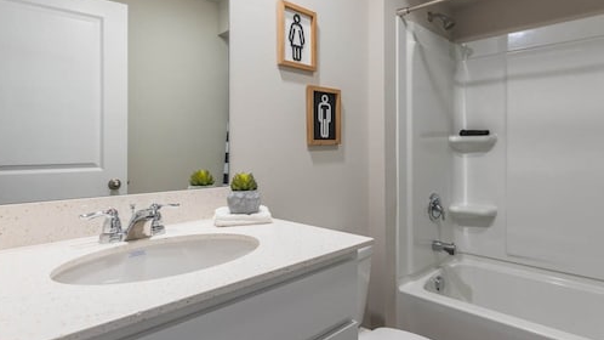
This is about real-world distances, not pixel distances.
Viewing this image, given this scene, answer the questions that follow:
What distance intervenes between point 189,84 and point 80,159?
1.39 ft

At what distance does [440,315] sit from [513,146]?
1.19 metres

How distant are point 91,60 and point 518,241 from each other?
2347mm

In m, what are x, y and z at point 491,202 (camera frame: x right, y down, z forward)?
(1.26, 0.21, 2.26)

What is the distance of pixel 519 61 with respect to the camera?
2.12 metres

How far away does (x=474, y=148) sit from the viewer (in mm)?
2315

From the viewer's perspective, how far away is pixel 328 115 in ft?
5.47

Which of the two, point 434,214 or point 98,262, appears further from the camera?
point 434,214

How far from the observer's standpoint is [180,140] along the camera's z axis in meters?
1.28

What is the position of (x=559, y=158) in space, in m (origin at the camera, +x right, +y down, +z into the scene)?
(1.52, -0.07, 1.98)

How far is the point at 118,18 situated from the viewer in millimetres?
1153

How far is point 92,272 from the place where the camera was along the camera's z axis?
0.91m

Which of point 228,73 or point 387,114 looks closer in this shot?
point 228,73

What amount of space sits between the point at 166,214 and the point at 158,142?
0.79 ft

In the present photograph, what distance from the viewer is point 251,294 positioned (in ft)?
2.36

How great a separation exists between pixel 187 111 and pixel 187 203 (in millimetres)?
324

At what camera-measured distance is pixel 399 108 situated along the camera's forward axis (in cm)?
191

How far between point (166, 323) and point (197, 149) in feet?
2.54

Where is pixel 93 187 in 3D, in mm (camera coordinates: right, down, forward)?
(-599, 53, 1091)

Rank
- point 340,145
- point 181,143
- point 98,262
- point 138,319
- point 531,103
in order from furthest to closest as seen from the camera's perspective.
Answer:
1. point 531,103
2. point 340,145
3. point 181,143
4. point 98,262
5. point 138,319

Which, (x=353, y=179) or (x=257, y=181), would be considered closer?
(x=257, y=181)

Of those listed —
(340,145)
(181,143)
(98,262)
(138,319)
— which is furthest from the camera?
(340,145)

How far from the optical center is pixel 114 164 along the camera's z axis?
113cm
